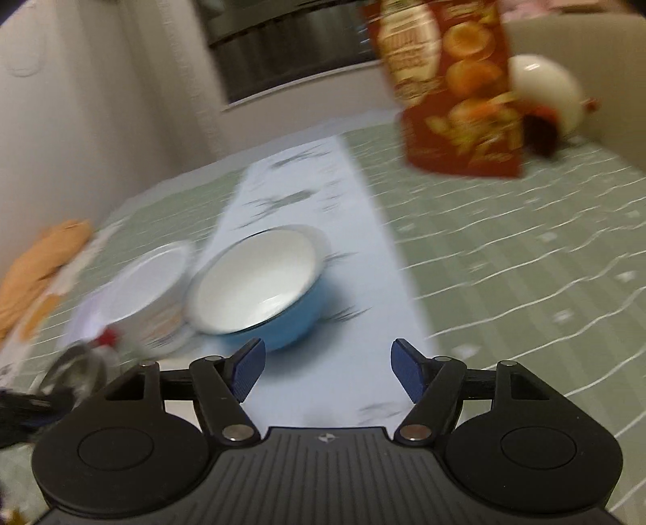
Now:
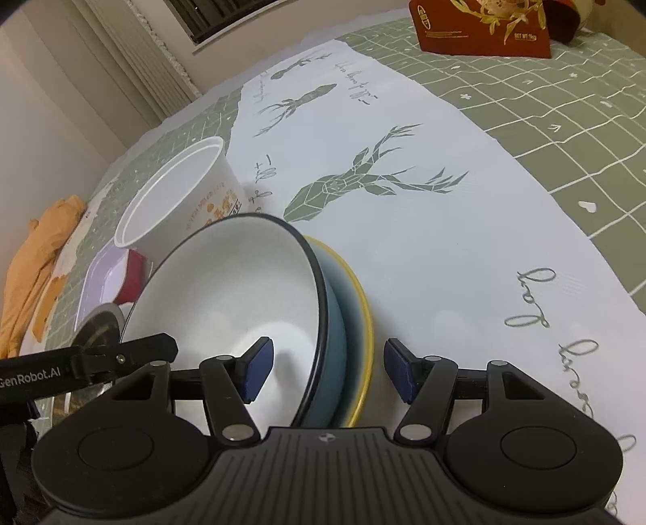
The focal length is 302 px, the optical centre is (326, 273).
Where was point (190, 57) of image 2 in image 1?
[219, 115]
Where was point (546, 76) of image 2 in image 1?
[501, 203]
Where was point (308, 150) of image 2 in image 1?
hidden
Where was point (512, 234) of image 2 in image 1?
[380, 370]
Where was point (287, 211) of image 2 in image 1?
hidden
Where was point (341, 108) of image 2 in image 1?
[308, 220]
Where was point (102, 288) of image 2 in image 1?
[89, 324]
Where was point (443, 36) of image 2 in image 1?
[423, 152]
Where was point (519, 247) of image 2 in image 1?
[381, 382]
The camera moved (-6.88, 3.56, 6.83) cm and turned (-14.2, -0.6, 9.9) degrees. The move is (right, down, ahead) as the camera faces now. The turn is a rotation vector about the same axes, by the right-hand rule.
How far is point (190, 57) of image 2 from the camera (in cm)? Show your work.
Match in image 1: (219, 115)
Lens distortion: too large to triangulate
Depth by eye ≈ 153.8 cm
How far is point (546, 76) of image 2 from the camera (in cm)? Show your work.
Match in image 1: (501, 203)
Lens distortion: too large to triangulate
Depth by eye ≈ 24.9 cm
